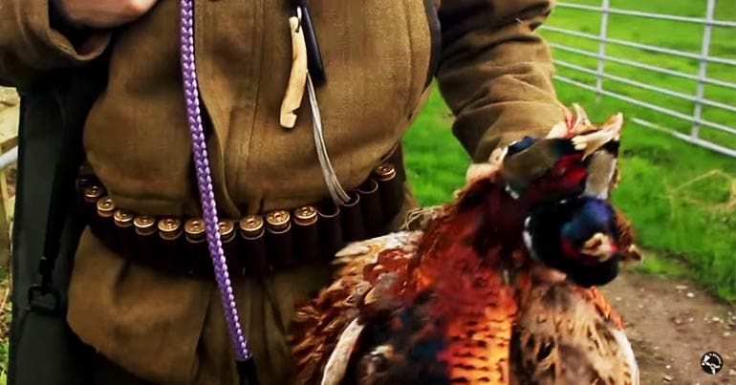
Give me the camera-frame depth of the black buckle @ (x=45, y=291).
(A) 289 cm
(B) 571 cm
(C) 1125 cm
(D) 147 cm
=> D
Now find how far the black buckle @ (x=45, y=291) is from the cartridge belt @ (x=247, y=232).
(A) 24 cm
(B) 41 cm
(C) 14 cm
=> A
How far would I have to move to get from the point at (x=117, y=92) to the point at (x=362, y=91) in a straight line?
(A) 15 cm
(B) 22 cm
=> B
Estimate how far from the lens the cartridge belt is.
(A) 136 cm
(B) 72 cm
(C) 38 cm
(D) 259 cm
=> A
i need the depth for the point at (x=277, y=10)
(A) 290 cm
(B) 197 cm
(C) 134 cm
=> C
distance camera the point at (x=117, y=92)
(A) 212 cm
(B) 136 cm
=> B
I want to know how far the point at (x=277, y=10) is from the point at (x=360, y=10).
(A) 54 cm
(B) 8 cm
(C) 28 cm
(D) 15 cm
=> B
